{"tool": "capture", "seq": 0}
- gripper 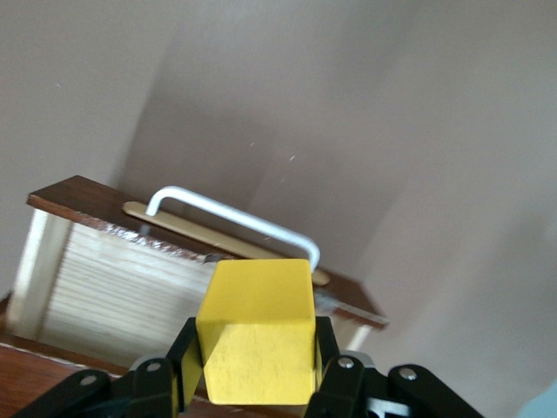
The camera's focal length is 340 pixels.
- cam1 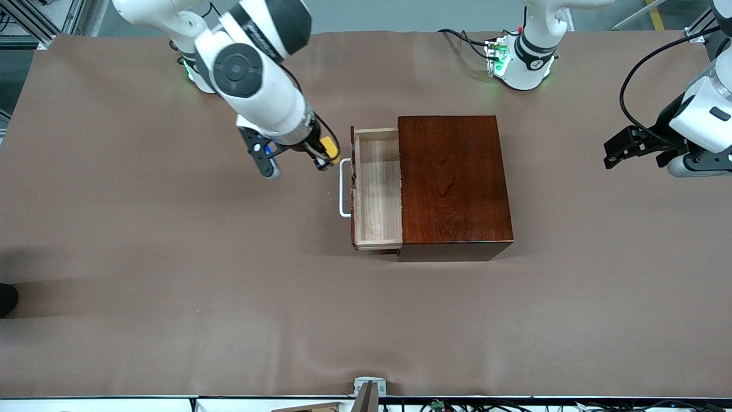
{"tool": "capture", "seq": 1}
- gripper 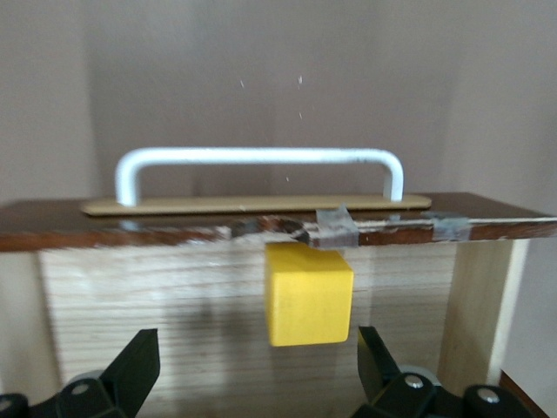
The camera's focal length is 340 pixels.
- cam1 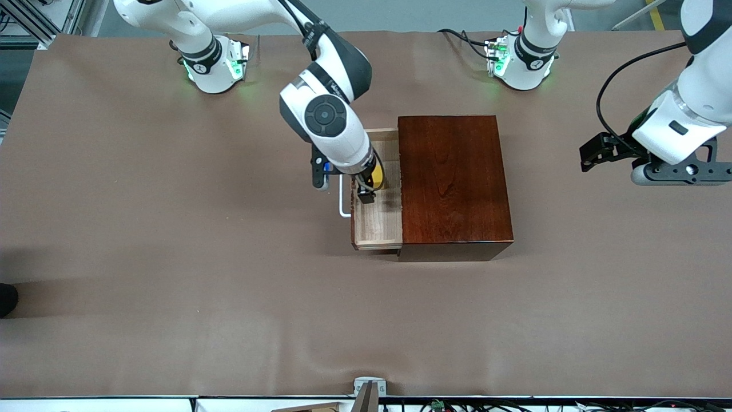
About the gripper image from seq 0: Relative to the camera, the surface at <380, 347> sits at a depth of 56.7 centimeters.
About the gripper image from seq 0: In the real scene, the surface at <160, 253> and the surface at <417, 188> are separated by 34.9 centimeters, point to point.
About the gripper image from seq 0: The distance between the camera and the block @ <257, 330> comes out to 13.4 centimeters.
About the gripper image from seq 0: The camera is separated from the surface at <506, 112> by 44.7 centimeters.
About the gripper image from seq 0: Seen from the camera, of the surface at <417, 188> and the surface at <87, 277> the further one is the surface at <417, 188>.
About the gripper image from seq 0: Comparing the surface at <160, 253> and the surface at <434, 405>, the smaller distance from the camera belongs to the surface at <434, 405>.
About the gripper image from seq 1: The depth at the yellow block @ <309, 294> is 18.8 centimeters.
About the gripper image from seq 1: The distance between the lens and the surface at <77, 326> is 23.2 centimeters.
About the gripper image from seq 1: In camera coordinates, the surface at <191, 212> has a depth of 18.4 centimeters.
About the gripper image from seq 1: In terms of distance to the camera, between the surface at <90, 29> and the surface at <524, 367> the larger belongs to the surface at <524, 367>.
